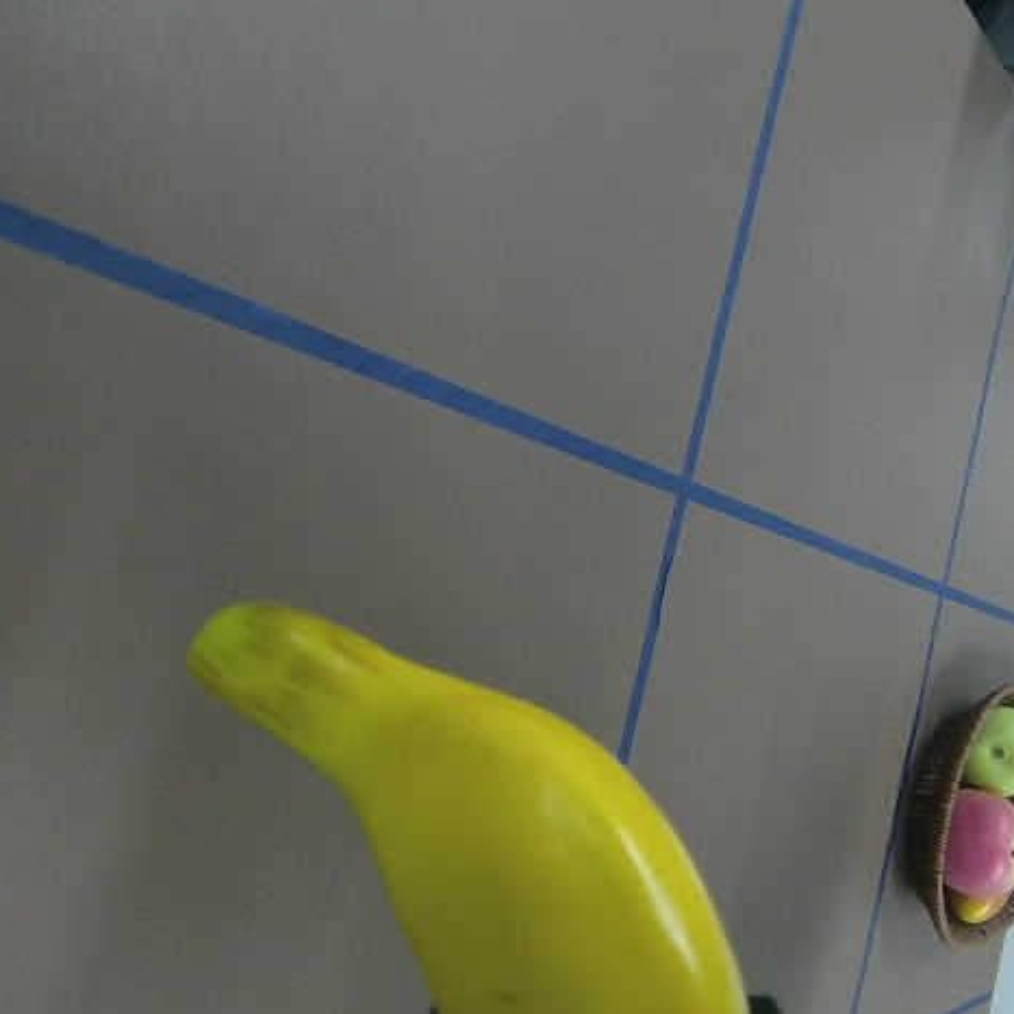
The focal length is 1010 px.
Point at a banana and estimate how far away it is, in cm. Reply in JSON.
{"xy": [550, 900], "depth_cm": 12.7}
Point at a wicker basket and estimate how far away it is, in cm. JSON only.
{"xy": [941, 769], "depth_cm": 83.2}
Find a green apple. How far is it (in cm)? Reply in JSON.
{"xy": [1008, 758], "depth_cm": 83.6}
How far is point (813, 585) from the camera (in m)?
0.657
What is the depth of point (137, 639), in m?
0.322
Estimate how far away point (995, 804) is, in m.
0.828
